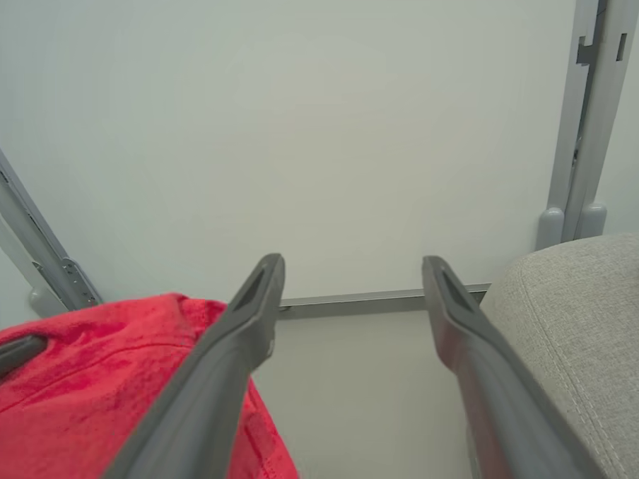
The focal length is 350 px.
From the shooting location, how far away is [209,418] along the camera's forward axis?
66mm

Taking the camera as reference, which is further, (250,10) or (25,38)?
(25,38)

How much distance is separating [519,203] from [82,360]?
2.042ft

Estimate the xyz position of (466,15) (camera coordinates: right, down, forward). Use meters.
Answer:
(0.197, -0.302, 0.446)

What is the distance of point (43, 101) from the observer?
0.58 m

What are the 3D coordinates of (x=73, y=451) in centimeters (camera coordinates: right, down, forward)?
(-10.7, 9.2, 15.3)

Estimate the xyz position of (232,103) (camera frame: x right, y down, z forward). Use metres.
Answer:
(-0.135, -0.213, 0.547)

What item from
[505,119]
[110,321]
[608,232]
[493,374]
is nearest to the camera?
[493,374]

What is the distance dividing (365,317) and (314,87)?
0.49m

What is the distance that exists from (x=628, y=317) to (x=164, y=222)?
0.70 m

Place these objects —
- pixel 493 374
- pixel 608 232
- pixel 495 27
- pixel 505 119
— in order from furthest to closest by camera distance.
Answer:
pixel 608 232, pixel 505 119, pixel 495 27, pixel 493 374

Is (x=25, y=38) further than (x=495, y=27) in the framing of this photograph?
Yes

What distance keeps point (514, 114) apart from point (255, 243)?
0.50 metres

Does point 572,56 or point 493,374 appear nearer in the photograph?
point 493,374

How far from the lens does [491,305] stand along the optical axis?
35.3 cm

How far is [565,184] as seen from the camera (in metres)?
0.55

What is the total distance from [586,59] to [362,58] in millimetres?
317

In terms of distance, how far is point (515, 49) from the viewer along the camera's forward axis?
18.07 inches

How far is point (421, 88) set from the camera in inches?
19.73

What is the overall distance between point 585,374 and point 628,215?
1.650ft

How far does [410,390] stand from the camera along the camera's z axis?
60.2 centimetres

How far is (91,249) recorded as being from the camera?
747 mm

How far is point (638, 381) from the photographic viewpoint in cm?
20.3
